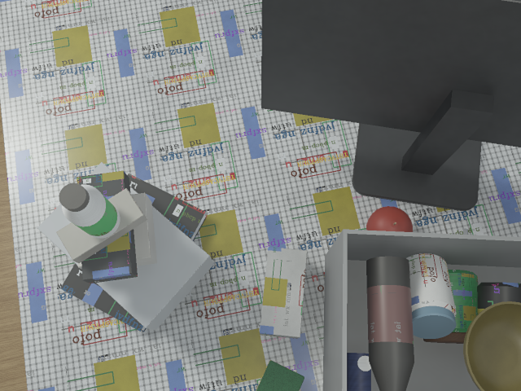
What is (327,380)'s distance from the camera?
859 millimetres

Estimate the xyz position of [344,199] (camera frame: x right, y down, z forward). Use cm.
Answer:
(14.8, 0.8, 100.0)

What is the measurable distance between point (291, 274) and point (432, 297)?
0.214 meters

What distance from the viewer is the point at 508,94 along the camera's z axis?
0.741 metres

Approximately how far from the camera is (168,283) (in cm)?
84.5

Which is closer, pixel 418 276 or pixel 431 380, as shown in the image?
pixel 418 276

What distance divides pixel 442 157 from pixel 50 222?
24.51 inches

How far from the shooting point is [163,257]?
33.68 inches

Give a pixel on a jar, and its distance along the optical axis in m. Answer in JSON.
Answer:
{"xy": [431, 296], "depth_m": 0.788}

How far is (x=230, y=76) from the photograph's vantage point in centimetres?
106.3

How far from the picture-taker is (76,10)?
1099mm

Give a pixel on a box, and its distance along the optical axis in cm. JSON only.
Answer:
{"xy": [91, 244], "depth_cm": 73.8}

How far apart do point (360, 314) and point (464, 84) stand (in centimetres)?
41.1

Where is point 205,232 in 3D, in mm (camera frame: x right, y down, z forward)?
(-95, 64, 984)

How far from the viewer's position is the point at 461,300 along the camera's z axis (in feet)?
2.833

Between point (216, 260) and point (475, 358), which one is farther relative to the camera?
point (216, 260)

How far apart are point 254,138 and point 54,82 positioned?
389 millimetres

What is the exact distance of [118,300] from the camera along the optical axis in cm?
83.8

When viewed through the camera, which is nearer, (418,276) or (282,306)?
(418,276)
